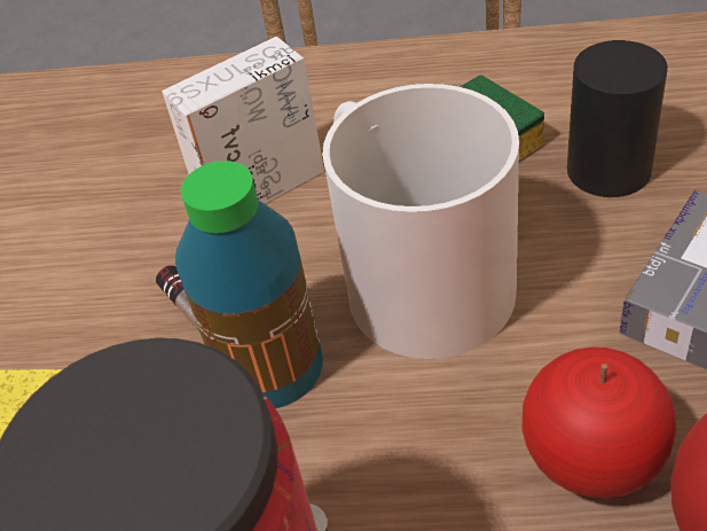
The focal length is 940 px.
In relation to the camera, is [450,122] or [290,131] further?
[290,131]

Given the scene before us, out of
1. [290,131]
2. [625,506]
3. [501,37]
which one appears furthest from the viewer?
[501,37]

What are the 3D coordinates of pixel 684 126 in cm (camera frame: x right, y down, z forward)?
(19.9, -8.3, 56.3)

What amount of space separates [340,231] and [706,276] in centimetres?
17.6

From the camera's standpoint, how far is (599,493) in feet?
1.252

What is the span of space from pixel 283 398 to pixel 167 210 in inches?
6.58

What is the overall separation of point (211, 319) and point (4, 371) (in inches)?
4.70

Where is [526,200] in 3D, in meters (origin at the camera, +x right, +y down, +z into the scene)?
(0.099, -0.037, 0.536)

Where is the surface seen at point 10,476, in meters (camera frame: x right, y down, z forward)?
(-0.097, 0.060, 0.266)

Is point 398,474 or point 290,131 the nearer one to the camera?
point 398,474

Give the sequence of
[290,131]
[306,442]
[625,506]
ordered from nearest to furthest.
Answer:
[625,506], [306,442], [290,131]

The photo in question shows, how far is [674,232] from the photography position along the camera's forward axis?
0.470m

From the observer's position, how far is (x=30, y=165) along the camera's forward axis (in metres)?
0.610

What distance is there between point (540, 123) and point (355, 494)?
252mm

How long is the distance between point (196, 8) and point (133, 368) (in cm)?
211.7

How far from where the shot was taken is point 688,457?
1.163 feet

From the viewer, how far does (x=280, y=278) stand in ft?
1.318

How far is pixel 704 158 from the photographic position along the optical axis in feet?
1.778

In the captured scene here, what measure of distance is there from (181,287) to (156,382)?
0.221 meters

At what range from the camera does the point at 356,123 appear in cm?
45.0

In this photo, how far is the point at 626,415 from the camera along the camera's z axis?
36.9 cm

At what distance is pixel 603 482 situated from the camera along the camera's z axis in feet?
1.228

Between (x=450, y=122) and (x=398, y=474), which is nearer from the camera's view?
(x=398, y=474)
